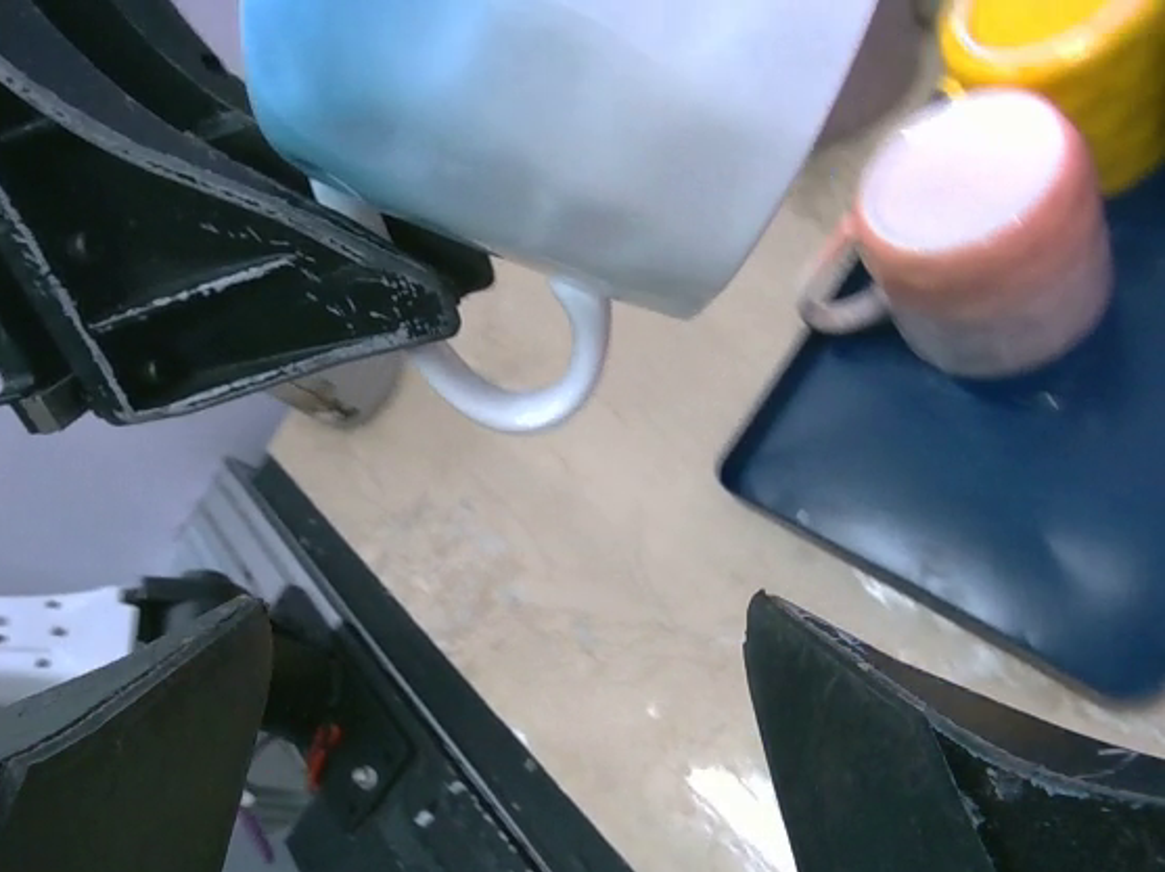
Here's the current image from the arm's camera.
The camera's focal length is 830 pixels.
Planning a pinch grasp on the pink mug at [977, 231]: how wide is it? Tell me briefly.
Answer: The width of the pink mug at [977, 231] is 10.8 cm.
If you stretched a string from the dark blue tray at [1004, 500] straight to the pink mug at [977, 231], how long would it be? Answer in a sentence.
Answer: The straight-line distance between the dark blue tray at [1004, 500] and the pink mug at [977, 231] is 11.5 cm.
